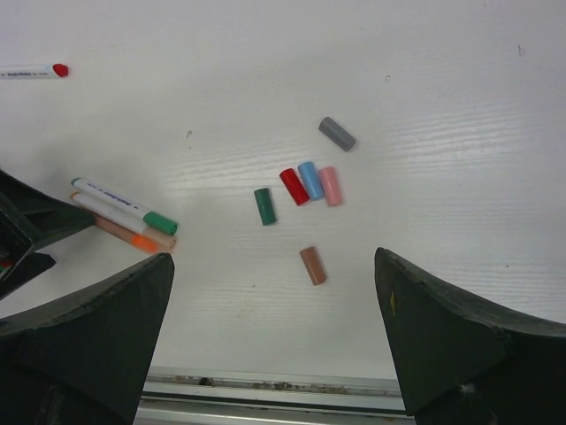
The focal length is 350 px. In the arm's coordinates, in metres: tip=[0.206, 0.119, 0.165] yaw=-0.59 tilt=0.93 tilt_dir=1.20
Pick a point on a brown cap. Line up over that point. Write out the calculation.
Brown cap: pixel (309, 254)
Going straight down, the gripper lands at: (328, 241)
Offset right in the picture ~ -0.014 m
Offset up in the picture ~ -0.009 m
Picture right, in the arm's axes = (cos(yaw), sin(yaw)) = (cos(-0.59), sin(-0.59)) = (0.831, -0.556)
Picture up, in the arm's axes = (-sin(yaw), cos(yaw)) = (0.556, 0.831)
Move = offset right * picture right + offset up * picture up = -0.014 * (0.831, -0.556) + (-0.009) * (0.556, 0.831) = (-0.017, 0.000) m
New position = tip + move = (0.206, 0.119) + (-0.017, 0.000) = (0.189, 0.119) m
Length of the move = sqrt((-0.017)**2 + 0.000**2) = 0.017 m
Lined up already (within 0.02 m)? 0.017 < 0.02, so yes
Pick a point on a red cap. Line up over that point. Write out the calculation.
Red cap: pixel (289, 177)
Going straight down, the gripper lands at: (328, 241)
Offset right in the picture ~ -0.029 m
Offset up in the picture ~ 0.053 m
Picture right, in the arm's axes = (cos(yaw), sin(yaw)) = (cos(-0.59), sin(-0.59)) = (0.831, -0.556)
Picture up, in the arm's axes = (-sin(yaw), cos(yaw)) = (0.556, 0.831)
Move = offset right * picture right + offset up * picture up = -0.029 * (0.831, -0.556) + 0.053 * (0.556, 0.831) = (0.005, 0.060) m
New position = tip + move = (0.206, 0.119) + (0.005, 0.060) = (0.211, 0.179) m
Length of the move = sqrt(0.005**2 + 0.060**2) = 0.060 m
Lined up already (within 0.02 m)? 0.060 >= 0.02, so no
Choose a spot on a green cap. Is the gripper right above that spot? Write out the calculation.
Green cap: pixel (154, 220)
Going straight down, the gripper lands at: (328, 241)
Offset right in the picture ~ -0.157 m
Offset up in the picture ~ 0.019 m
Picture right, in the arm's axes = (cos(yaw), sin(yaw)) = (cos(-0.59), sin(-0.59)) = (0.831, -0.556)
Picture up, in the arm's axes = (-sin(yaw), cos(yaw)) = (0.556, 0.831)
Move = offset right * picture right + offset up * picture up = -0.157 * (0.831, -0.556) + 0.019 * (0.556, 0.831) = (-0.120, 0.103) m
New position = tip + move = (0.206, 0.119) + (-0.120, 0.103) = (0.086, 0.222) m
Length of the move = sqrt((-0.120)**2 + 0.103**2) = 0.158 m
Lined up (within 0.02 m)? 0.158 >= 0.02, so no
